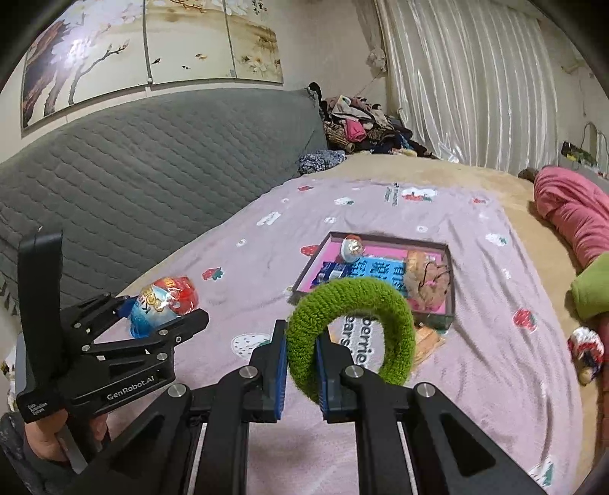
Need depth of the shallow box tray located at (450, 273) from the camera. Report lengths in centimeters. Answer in a sentence.
The distance between the lens and the shallow box tray located at (450, 273) is 41.1 cm.

Need depth of the spot at (248, 161) from the camera. Report lengths in centimeters. Answer in a sentence.
The distance between the lens and the spot at (248, 161) is 100.8 cm.

Need depth of the spot at (491, 328) from the camera. Report lengths in centimeters. Answer in a sentence.
The distance between the lens and the spot at (491, 328) is 30.1 cm.

Need depth of the spot at (319, 441) from the camera. Report lengths in centimeters. Answer in a sentence.
The distance between the lens and the spot at (319, 441) is 22.5 cm.

Need depth of the spot at (296, 429) from the camera. Report lengths in centimeters. Answer in a sentence.
The distance between the lens and the spot at (296, 429) is 24.3 cm.

Need depth of the spot at (253, 395) from the camera. Report lengths in centimeters. Answer in a sentence.
The distance between the lens and the spot at (253, 395) is 6.7 cm.

